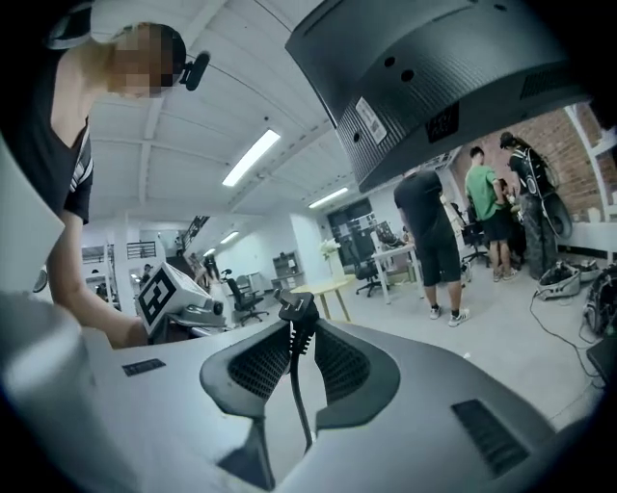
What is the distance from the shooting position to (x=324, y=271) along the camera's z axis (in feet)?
14.607

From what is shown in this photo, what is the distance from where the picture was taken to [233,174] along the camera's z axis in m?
1.945

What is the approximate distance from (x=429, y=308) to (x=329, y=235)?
3.549 m

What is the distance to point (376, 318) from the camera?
165.8 centimetres

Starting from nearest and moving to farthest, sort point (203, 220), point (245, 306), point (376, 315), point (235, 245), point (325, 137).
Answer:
point (376, 315) → point (325, 137) → point (245, 306) → point (203, 220) → point (235, 245)

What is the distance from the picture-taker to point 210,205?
3.092 meters

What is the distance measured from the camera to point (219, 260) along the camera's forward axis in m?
5.281

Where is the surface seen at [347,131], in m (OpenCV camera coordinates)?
(0.053, -0.148, 0.153)

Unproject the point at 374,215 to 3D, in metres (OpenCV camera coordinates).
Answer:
(2.215, -1.043, 4.380)

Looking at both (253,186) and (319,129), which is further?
(253,186)

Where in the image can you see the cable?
(295, 386)

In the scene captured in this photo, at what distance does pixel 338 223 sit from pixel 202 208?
3837mm

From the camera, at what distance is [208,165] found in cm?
199.9

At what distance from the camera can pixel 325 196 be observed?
384.5 centimetres

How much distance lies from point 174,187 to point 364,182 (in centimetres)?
336.4

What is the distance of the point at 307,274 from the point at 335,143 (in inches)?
121.92

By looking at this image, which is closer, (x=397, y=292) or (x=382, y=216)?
(x=397, y=292)

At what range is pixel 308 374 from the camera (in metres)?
1.020
